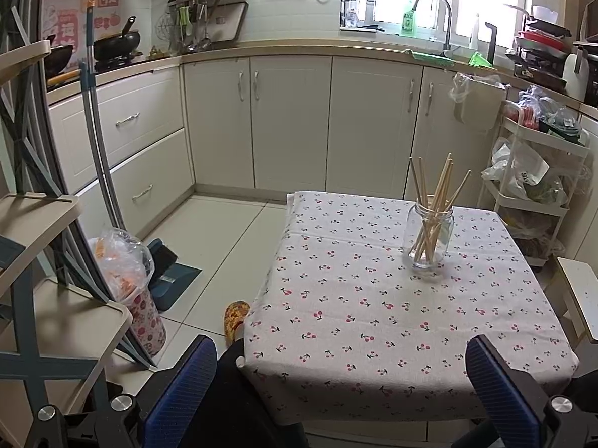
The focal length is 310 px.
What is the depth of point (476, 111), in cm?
101.7
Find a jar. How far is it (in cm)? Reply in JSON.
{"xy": [429, 231], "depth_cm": 51.9}
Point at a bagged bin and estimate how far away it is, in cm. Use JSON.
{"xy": [124, 263], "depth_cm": 66.4}
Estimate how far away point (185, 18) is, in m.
1.29
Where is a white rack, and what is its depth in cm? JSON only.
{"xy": [518, 133], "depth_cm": 91.2}
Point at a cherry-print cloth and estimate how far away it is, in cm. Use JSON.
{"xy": [351, 333], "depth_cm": 42.8}
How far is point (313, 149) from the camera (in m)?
1.36
